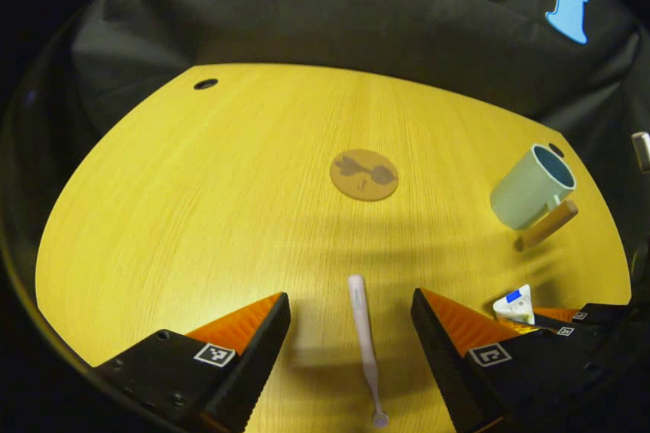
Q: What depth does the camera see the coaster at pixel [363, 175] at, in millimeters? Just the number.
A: 290
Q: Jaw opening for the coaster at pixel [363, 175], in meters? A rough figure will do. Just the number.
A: 0.09
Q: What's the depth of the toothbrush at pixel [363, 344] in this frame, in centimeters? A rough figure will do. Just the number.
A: 16
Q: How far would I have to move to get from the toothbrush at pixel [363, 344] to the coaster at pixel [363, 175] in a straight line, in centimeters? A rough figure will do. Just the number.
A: 21
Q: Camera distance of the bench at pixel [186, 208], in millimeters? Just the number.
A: 218
